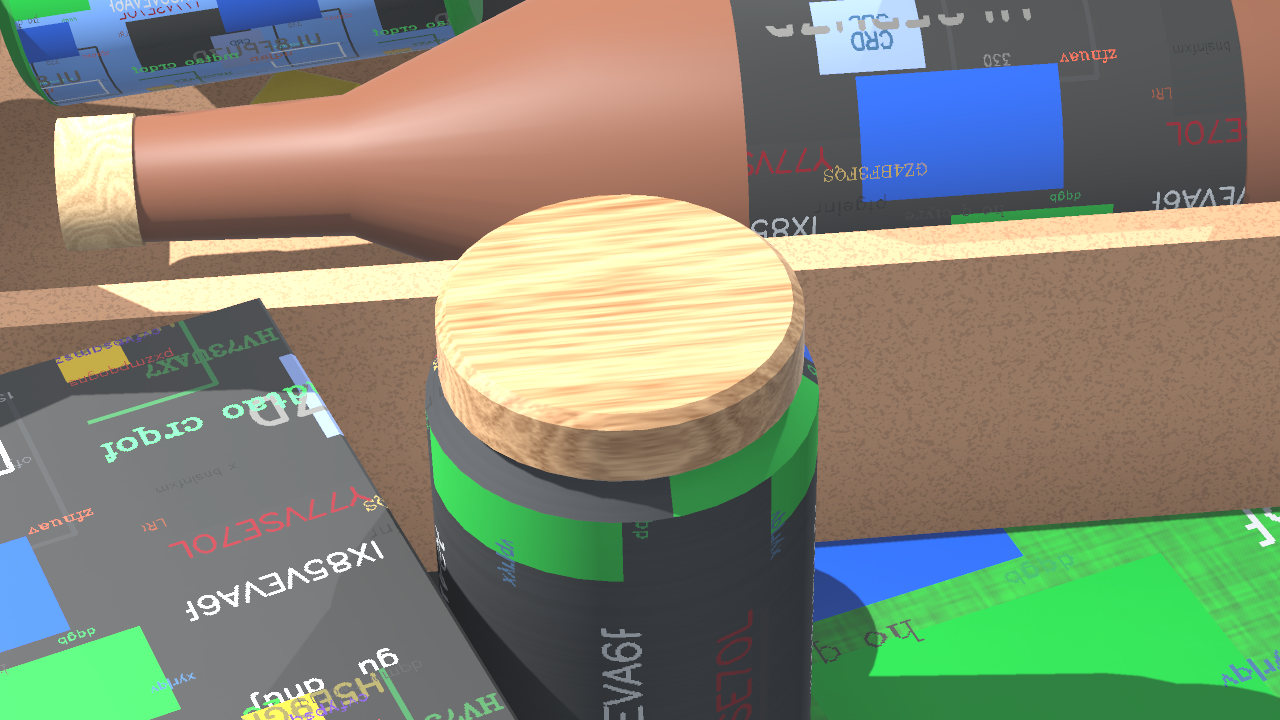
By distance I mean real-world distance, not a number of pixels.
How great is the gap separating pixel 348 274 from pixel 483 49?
0.09 metres

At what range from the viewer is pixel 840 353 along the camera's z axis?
651 mm

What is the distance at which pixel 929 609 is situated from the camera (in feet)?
2.19

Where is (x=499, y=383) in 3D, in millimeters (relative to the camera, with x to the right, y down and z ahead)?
(-23, 4, 529)

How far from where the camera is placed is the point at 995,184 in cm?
69.7

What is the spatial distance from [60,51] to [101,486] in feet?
0.70

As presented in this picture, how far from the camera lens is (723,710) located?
56.8cm

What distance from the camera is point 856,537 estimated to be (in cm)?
68.5

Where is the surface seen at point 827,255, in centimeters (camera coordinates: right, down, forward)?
(3.8, -2.1, 64.0)

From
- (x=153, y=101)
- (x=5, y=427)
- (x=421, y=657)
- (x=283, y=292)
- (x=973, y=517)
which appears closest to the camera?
(x=421, y=657)

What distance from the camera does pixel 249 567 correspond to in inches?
21.77

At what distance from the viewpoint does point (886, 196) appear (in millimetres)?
696

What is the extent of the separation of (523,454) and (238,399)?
3.08 inches

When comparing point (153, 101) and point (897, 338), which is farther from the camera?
point (153, 101)

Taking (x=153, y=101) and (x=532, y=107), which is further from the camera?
(x=153, y=101)

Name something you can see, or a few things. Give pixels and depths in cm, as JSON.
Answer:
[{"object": "bottle", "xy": [720, 124], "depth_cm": 69.0}]

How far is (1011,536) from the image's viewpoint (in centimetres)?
68.5

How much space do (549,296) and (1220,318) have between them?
17.3 cm
